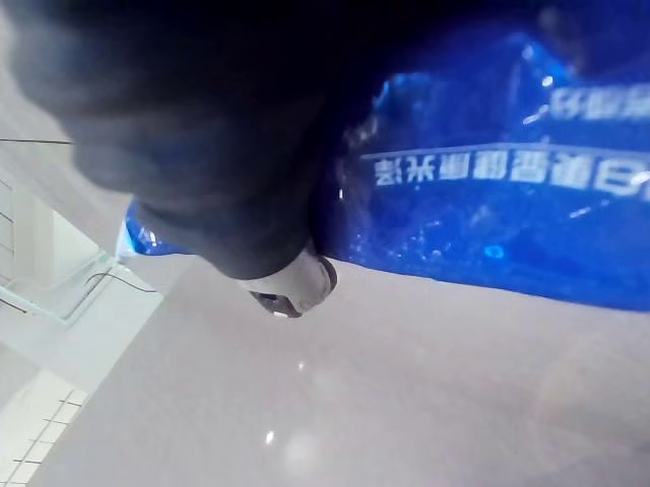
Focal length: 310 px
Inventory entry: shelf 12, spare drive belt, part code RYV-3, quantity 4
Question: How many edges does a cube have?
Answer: Twelve edges

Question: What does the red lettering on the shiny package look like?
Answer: The lettering on the package is white, not red, and it appears as mirrored Chinese characters.

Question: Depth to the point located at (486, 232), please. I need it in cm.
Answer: 8.3

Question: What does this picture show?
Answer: It shows a close-up of a shiny blue package with white lettering beside a blurry dark shape with a pale rounded end, over a smooth light surface.

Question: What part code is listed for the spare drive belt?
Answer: The part code for the spare drive belt is RYV-3.

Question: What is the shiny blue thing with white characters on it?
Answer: A plastic package

